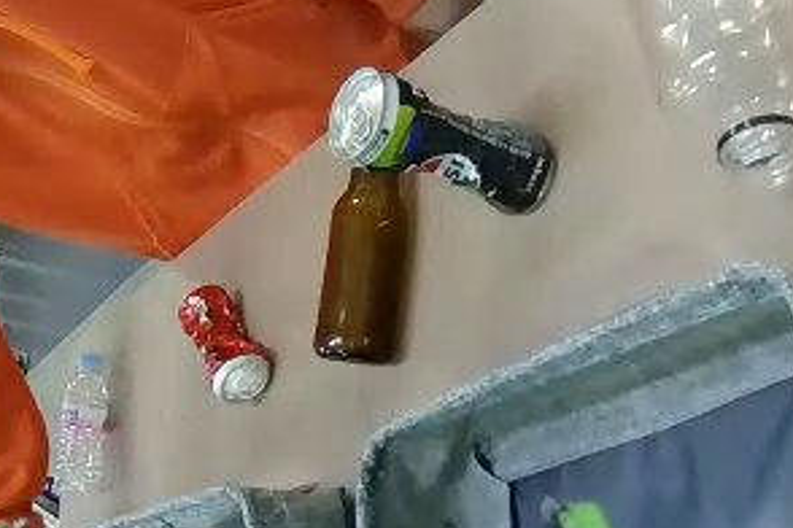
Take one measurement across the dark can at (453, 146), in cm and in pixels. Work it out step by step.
True size ≈ 13.9 cm
Edge pixels: (332, 106), (550, 179)
Size in the image = √((550 − 332)² + (179 − 106)²) = 230 px
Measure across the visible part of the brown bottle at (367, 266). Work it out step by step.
True size ≈ 5.7 cm
Edge pixels: (326, 261), (406, 271)
Size in the image = √((406 − 326)² + (271 − 261)²) = 81 px
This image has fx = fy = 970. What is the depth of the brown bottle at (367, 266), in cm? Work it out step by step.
Distance from the camera = focal length × true size / size in the image = 970 × 5.7 / 81 = 68.3 cm
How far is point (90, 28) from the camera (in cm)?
79.9
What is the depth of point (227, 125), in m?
0.90
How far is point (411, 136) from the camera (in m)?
0.53
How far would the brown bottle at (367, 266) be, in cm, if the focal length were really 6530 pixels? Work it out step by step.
Distance from the camera = focal length × true size / size in the image = 6530 × 5.7 / 81 = 459.5 cm
